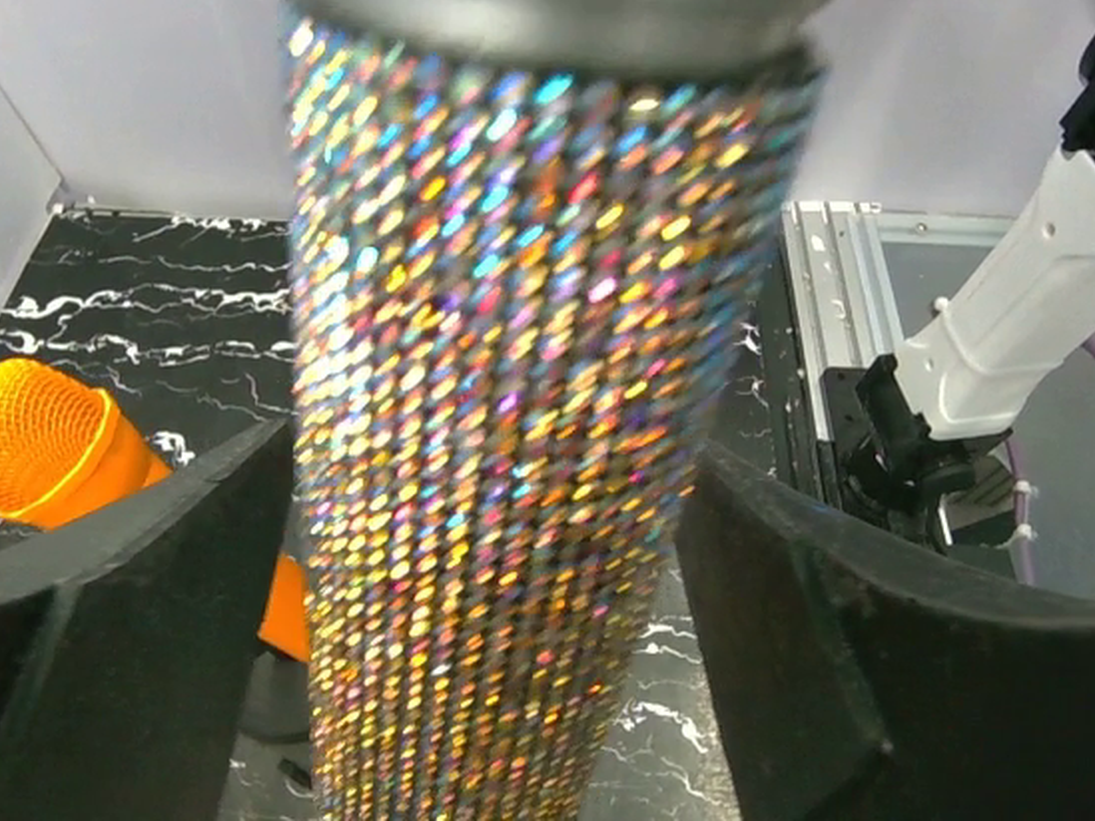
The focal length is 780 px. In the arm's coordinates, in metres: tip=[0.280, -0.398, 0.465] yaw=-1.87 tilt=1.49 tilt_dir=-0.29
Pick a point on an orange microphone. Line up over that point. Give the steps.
Orange microphone: at (36, 441)
Spot straight below the gripper: (505, 765)
Gap right in the image ≈ -0.140 m
Gap up in the image ≈ 0.043 m
Image right, in the arm's axes = (cos(yaw), sin(yaw)) = (cos(-1.87), sin(-1.87)) = (-0.295, -0.956)
Image up, in the arm's axes = (-sin(yaw), cos(yaw)) = (0.956, -0.295)
Move = gap right × image right + gap up × image up = -0.140 × (-0.295, -0.956) + 0.043 × (0.956, -0.295) = (0.082, 0.121) m
Target = tip + move = (0.280, -0.398) + (0.082, 0.121) = (0.362, -0.277) m
Length of the move = √(0.082² + 0.121²) = 0.146 m
Lined up to begin with (within 0.02 m)? 0.146 ≥ 0.02, so no
